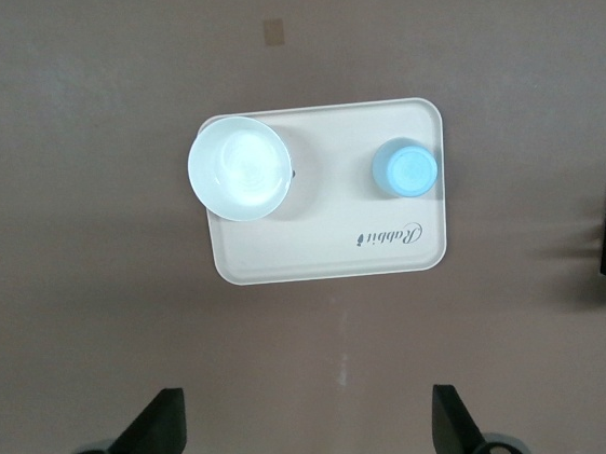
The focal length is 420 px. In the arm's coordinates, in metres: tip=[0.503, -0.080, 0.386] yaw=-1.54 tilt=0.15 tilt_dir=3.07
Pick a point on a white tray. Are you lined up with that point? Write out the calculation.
White tray: at (337, 228)
Going straight down, the gripper lands at: (333, 213)
Offset right in the picture ≈ 0.005 m
Offset up in the picture ≈ -0.020 m
Picture right, in the arm's axes = (cos(yaw), sin(yaw)) = (cos(-1.54), sin(-1.54)) = (0.031, -1.000)
Picture up, in the arm's axes = (-sin(yaw), cos(yaw)) = (1.000, 0.031)
Move = offset right · picture right + offset up · picture up = 0.005 · (0.031, -1.000) + (-0.020) · (1.000, 0.031) = (-0.020, -0.006) m
Target = tip + move = (0.503, -0.080) + (-0.020, -0.006) = (0.483, -0.086) m
Distance to move = √((-0.020)² + (-0.006)²) = 0.021 m
Lined up (within 0.02 m)? 0.021 ≥ 0.02, so no
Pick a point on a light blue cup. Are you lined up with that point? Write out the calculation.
Light blue cup: at (404, 168)
Going straight down, the gripper lands at: (333, 213)
Offset right in the picture ≈ 0.079 m
Offset up in the picture ≈ 0.063 m
Picture right, in the arm's axes = (cos(yaw), sin(yaw)) = (cos(-1.54), sin(-1.54)) = (0.031, -1.000)
Picture up, in the arm's axes = (-sin(yaw), cos(yaw)) = (1.000, 0.031)
Move = offset right · picture right + offset up · picture up = 0.079 · (0.031, -1.000) + 0.063 · (1.000, 0.031) = (0.065, -0.077) m
Target = tip + move = (0.503, -0.080) + (0.065, -0.077) = (0.568, -0.157) m
Distance to move = √(0.065² + (-0.077)²) = 0.101 m
Lined up (within 0.02 m)? 0.101 ≥ 0.02, so no
